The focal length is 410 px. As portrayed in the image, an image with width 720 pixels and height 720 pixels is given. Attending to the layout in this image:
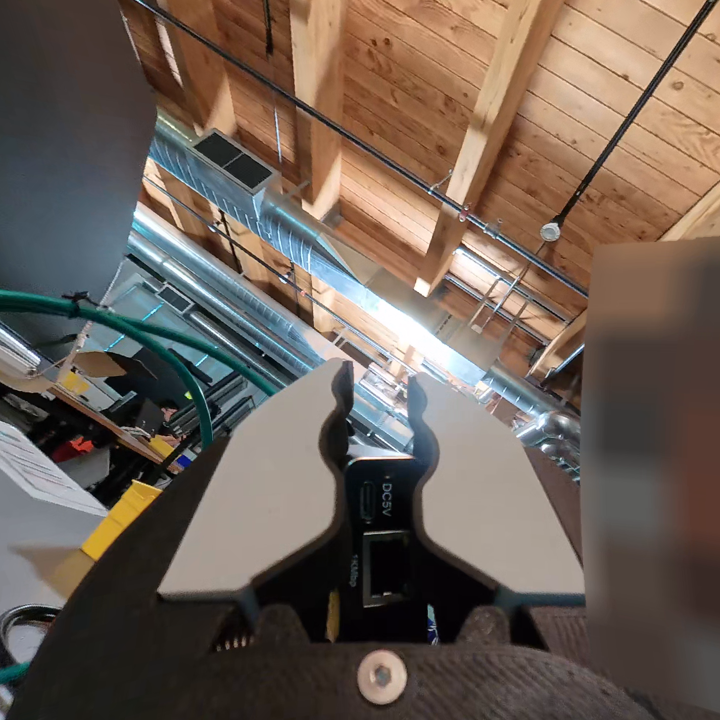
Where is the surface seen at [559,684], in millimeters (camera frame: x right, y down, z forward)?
(24, 39, 44)

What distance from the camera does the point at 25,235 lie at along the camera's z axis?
1.408 ft

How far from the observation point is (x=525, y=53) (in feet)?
6.553

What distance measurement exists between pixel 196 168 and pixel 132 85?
10.946 ft

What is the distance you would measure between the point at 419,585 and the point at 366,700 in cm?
3.1

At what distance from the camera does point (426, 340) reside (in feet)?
10.529

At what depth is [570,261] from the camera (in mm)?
2889

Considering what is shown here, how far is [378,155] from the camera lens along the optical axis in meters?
2.634

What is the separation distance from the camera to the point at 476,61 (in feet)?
8.052

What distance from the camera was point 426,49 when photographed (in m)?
2.592

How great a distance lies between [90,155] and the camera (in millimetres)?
514

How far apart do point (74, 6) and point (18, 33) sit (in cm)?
10.8

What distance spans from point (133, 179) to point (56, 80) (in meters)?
0.158

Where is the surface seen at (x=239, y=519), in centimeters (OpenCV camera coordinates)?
(-2.2, 3.0, 7.5)

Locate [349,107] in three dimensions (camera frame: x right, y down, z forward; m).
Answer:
(-0.047, -1.846, 3.261)

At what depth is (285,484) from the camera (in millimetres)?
82
